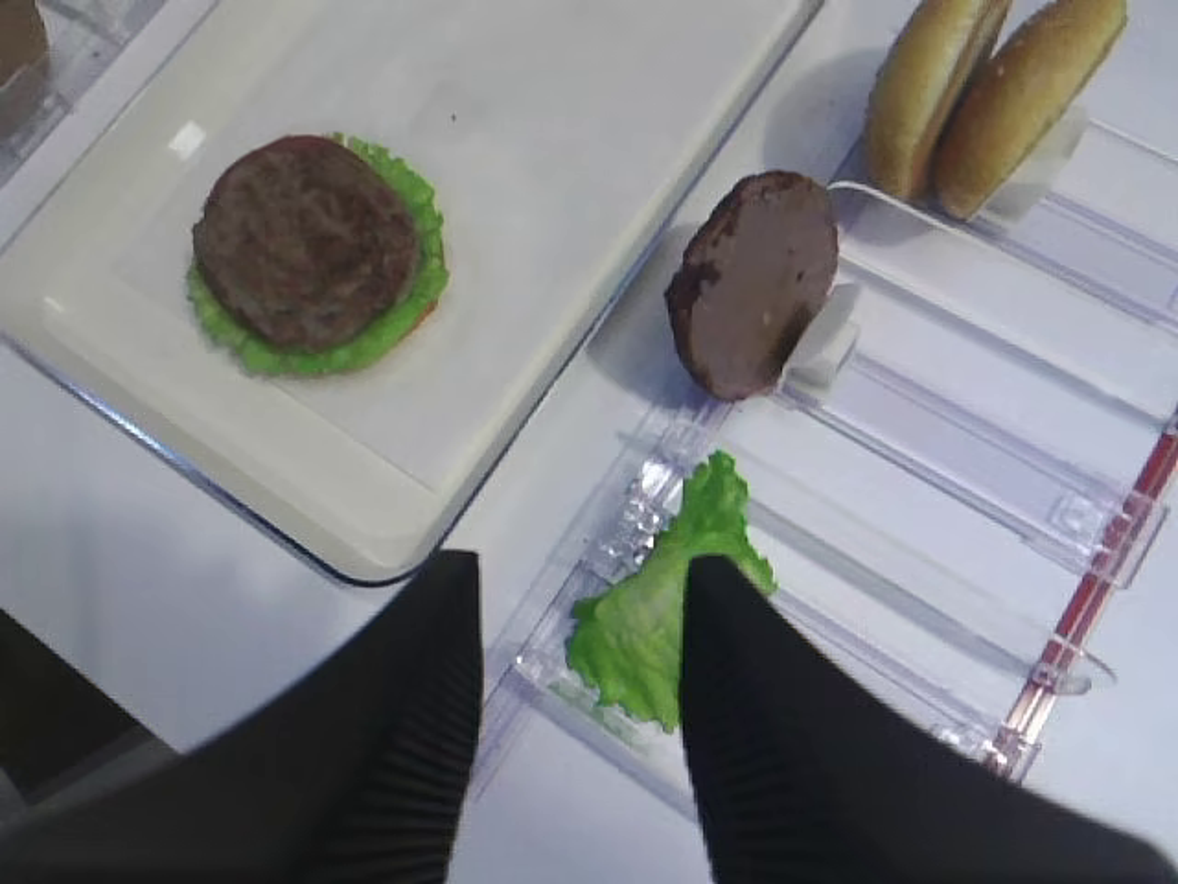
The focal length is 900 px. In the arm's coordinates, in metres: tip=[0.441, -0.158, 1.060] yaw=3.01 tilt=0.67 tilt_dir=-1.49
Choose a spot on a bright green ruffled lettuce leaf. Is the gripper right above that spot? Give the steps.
Bright green ruffled lettuce leaf: at (658, 595)
Where the gripper would land: (686, 646)
Offset right in the image: about -0.006 m
Offset up in the image: about 0.015 m
Image right, in the arm's axes = (cos(yaw), sin(yaw)) = (cos(3.01), sin(3.01)) = (-0.991, 0.131)
Image up, in the arm's axes = (-sin(yaw), cos(yaw)) = (-0.131, -0.991)
Move = offset right * image right + offset up * image up = -0.006 * (-0.991, 0.131) + 0.015 * (-0.131, -0.991) = (0.004, -0.016) m
New position = tip + move = (0.441, -0.158) + (0.004, -0.016) = (0.445, -0.174) m
Distance to move = sqrt(0.004^2 + (-0.016)^2) = 0.016 m
Lined up (within 0.02 m)? 0.016 < 0.02, so yes
